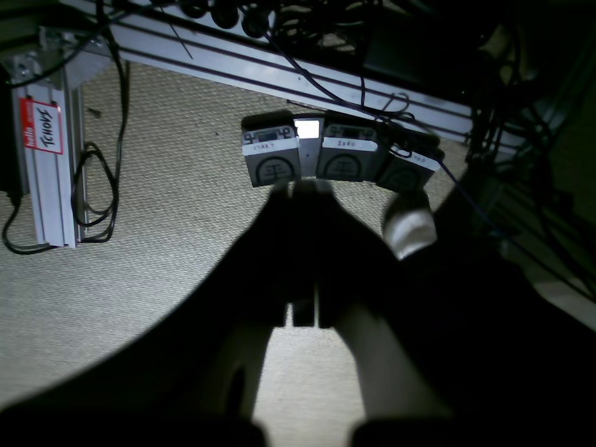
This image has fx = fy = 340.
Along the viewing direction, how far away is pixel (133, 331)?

around 86.2 centimetres

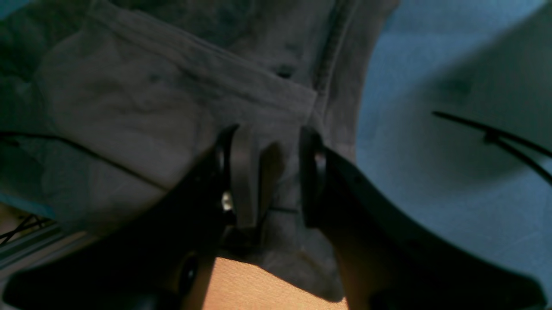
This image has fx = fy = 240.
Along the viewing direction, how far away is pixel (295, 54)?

around 13.0 centimetres

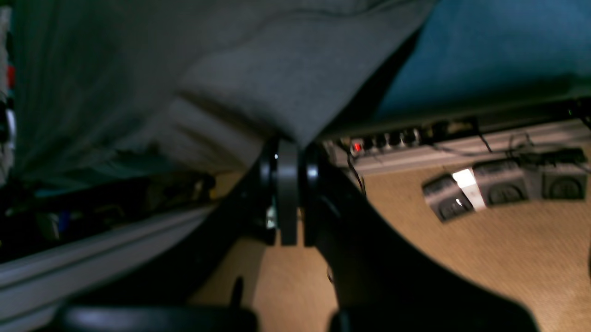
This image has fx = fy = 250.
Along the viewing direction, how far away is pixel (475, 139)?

around 65.8 centimetres

